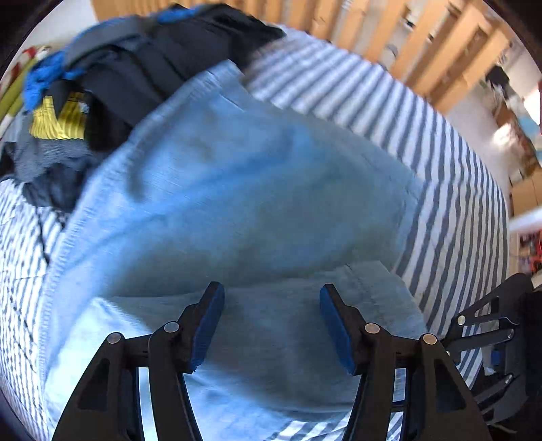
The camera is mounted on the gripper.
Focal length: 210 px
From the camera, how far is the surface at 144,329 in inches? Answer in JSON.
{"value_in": 4.3}
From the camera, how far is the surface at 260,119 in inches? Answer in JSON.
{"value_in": 7.3}
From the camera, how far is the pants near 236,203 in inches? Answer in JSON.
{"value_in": 6.7}
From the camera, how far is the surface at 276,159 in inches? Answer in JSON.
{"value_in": 7.1}
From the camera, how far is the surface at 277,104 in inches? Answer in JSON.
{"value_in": 7.8}
